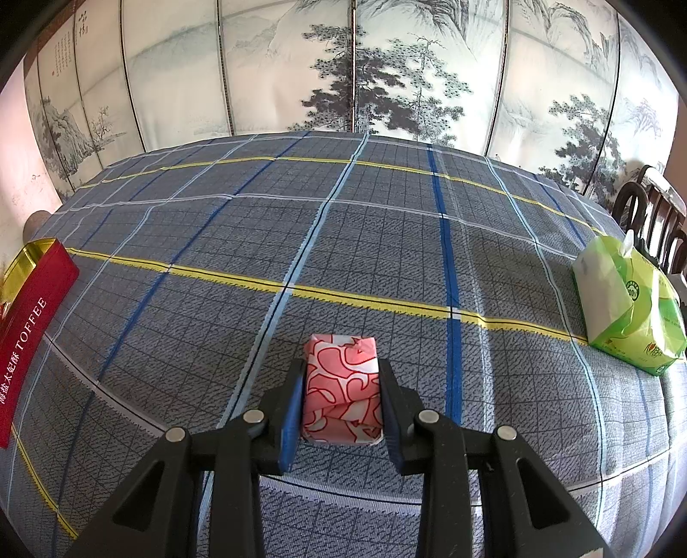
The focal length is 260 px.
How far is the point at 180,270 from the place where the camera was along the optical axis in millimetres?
177

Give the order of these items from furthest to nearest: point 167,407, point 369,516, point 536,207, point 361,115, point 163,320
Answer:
point 361,115, point 536,207, point 163,320, point 167,407, point 369,516

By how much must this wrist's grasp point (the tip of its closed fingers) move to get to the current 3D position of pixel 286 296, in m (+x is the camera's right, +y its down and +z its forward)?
(-0.033, -0.037, 0.031)

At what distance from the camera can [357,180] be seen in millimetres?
264

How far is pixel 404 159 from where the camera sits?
313mm

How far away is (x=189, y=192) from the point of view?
0.267 meters

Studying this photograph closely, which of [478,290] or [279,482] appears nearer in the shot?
[279,482]

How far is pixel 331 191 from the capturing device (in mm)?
247

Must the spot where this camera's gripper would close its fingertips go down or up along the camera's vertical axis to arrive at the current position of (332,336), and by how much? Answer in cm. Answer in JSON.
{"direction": "up", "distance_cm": 1.9}

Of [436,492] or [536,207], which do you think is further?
[536,207]

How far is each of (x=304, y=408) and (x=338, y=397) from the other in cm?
1.4

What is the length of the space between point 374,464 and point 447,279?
12.5 centimetres

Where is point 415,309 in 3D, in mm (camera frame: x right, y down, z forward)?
(46, 8, 153)

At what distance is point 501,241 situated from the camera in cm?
20.1

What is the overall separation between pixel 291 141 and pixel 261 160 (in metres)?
0.086

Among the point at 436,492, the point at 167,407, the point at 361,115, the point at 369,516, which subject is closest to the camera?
the point at 436,492

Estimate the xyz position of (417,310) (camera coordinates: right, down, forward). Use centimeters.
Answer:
(4.7, 0.8, 15.3)

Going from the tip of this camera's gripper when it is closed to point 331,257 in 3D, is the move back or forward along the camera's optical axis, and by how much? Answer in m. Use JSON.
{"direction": "forward", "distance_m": 0.053}

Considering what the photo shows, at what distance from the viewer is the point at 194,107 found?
2.435 ft

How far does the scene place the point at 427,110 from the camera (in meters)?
0.671

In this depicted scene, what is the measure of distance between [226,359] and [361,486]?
0.094 metres

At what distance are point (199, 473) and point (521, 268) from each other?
24.2cm

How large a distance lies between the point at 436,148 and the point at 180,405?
1.506ft

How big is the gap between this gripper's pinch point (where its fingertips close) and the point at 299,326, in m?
0.035

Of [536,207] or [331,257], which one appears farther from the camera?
[536,207]

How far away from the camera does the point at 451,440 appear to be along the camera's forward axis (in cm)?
6.4

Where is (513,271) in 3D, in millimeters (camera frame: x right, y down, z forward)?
(139, -20, 176)
